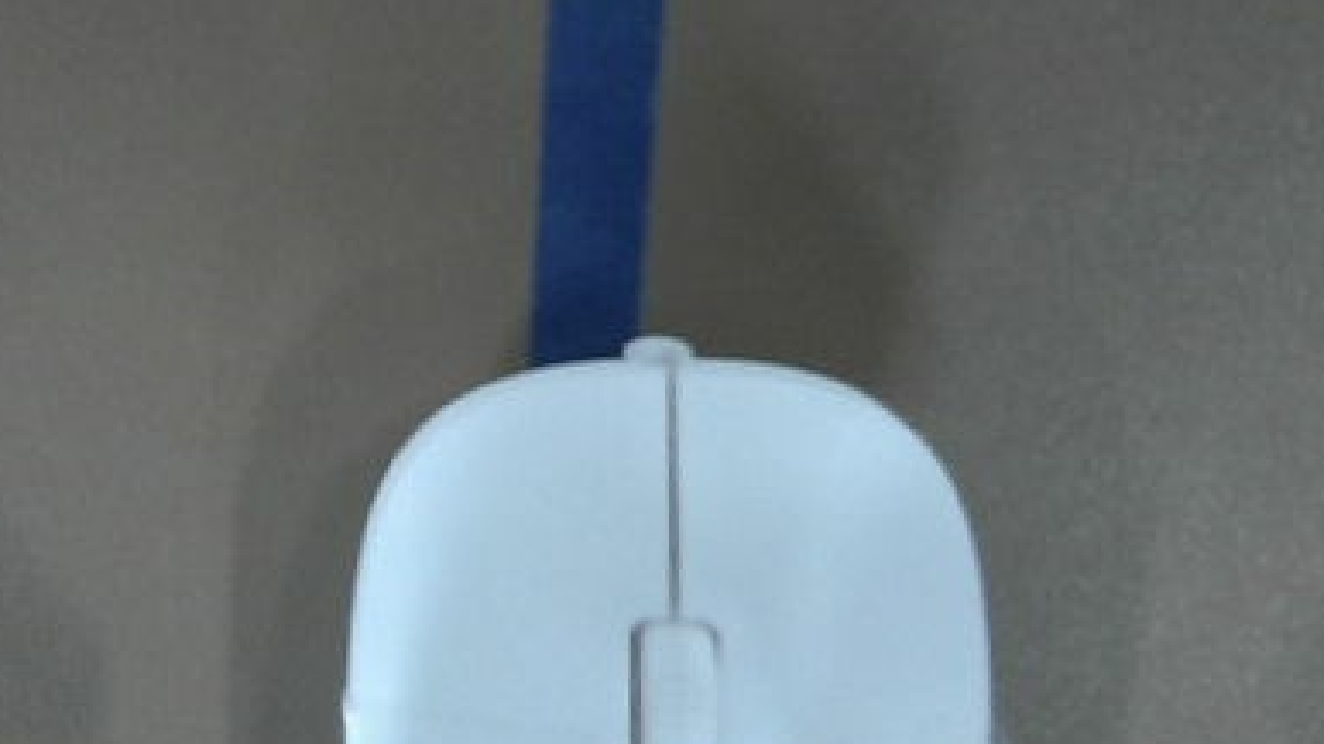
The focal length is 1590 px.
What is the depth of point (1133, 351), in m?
0.147
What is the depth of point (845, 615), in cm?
13.6
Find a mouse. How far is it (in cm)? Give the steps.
Position in the image: (670, 708)
Edges: (348, 672), (989, 672)
Size in pixels = 989 − 348 = 641 px
Physical size ≈ 5.6 cm
Depth = focal length × physical size / size in pixels = 1590 × 5.6 / 641 = 13.9 cm
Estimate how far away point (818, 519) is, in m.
0.135
